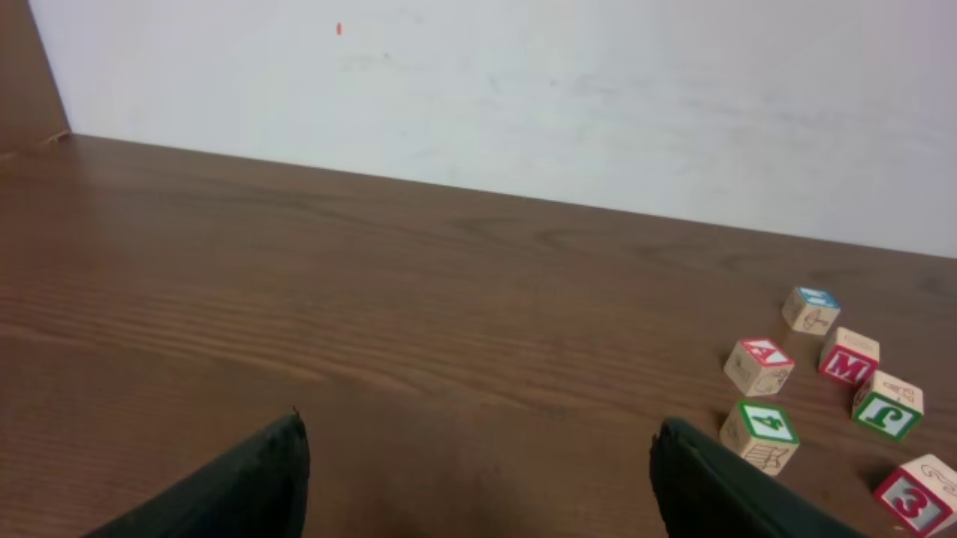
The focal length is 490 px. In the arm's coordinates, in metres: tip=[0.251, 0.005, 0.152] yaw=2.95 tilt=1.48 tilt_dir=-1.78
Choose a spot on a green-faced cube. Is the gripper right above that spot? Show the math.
Green-faced cube: pixel (888, 401)
Going straight down, the gripper lands: below the picture
Gap right in the picture ≈ 0.299 m
Gap up in the picture ≈ 0.170 m
Picture right, in the arm's axes = (cos(yaw), sin(yaw)) = (cos(2.95), sin(2.95)) = (-0.982, 0.190)
Picture up, in the arm's axes = (-sin(yaw), cos(yaw)) = (-0.190, -0.982)
Move = gap right × picture right + gap up × picture up = 0.299 × (-0.982, 0.190) + 0.170 × (-0.190, -0.982) = (-0.326, -0.110) m
Goal = tip + move = (0.251, 0.005) + (-0.326, -0.110) = (-0.075, -0.105) m
Distance to move = √((-0.326)² + (-0.110)²) = 0.344 m
Lined up (within 0.02 m)? 0.344 ≥ 0.02, so no
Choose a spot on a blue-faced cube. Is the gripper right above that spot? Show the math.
Blue-faced cube: pixel (812, 308)
Going straight down, the gripper lands: below the picture
Gap right in the picture ≈ 0.308 m
Gap up in the picture ≈ 0.276 m
Picture right, in the arm's axes = (cos(yaw), sin(yaw)) = (cos(2.95), sin(2.95)) = (-0.982, 0.190)
Picture up, in the arm's axes = (-sin(yaw), cos(yaw)) = (-0.190, -0.982)
Move = gap right × picture right + gap up × picture up = 0.308 × (-0.982, 0.190) + 0.276 × (-0.190, -0.982) = (-0.355, -0.213) m
Goal = tip + move = (0.251, 0.005) + (-0.355, -0.213) = (-0.104, -0.208) m
Distance to move = √((-0.355)² + (-0.213)²) = 0.414 m
Lined up (within 0.02 m)? 0.414 ≥ 0.02, so no
